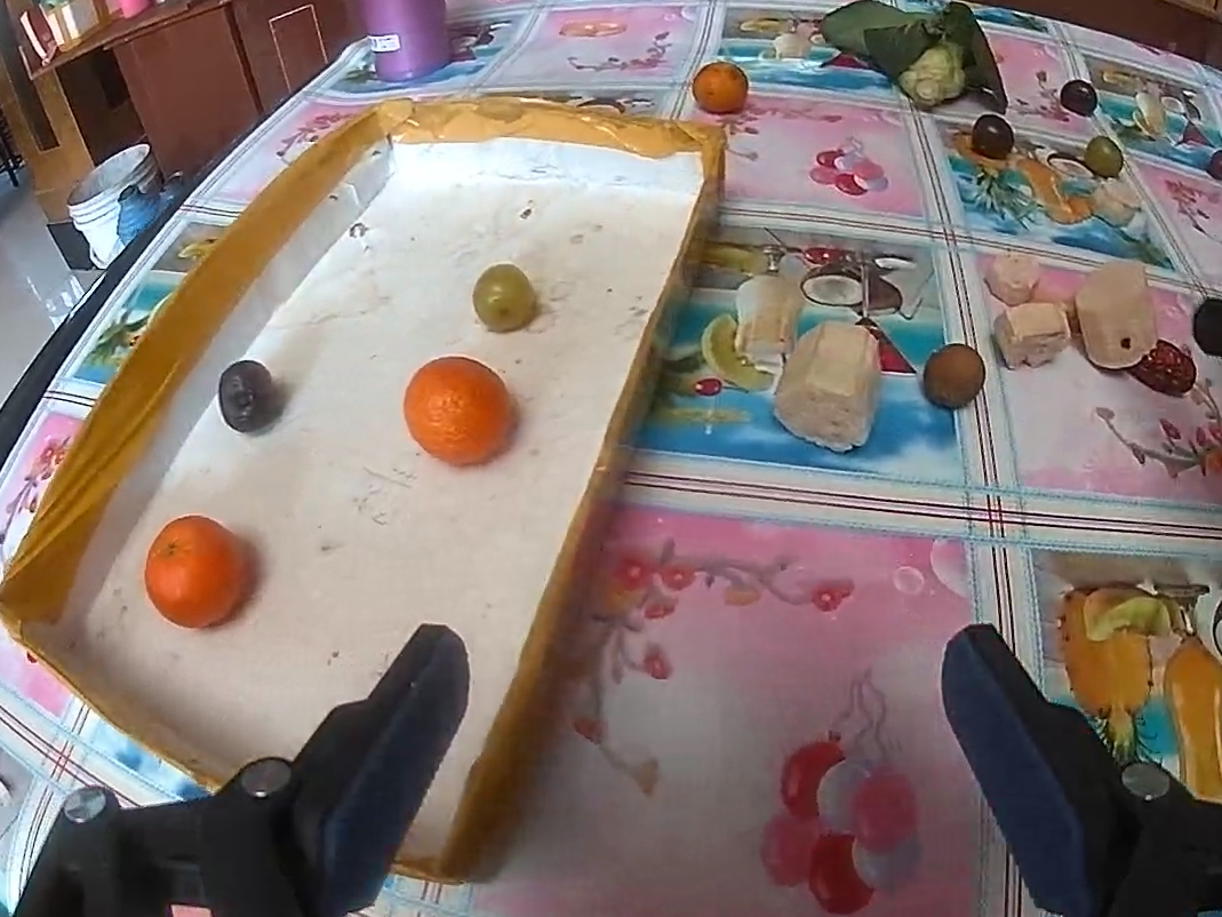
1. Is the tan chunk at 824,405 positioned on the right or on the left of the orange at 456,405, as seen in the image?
right
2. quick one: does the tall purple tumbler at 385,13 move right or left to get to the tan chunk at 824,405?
right
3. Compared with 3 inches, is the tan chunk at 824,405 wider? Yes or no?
no
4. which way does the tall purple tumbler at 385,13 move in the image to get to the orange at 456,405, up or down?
down
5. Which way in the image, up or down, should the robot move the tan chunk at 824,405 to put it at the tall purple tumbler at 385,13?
up
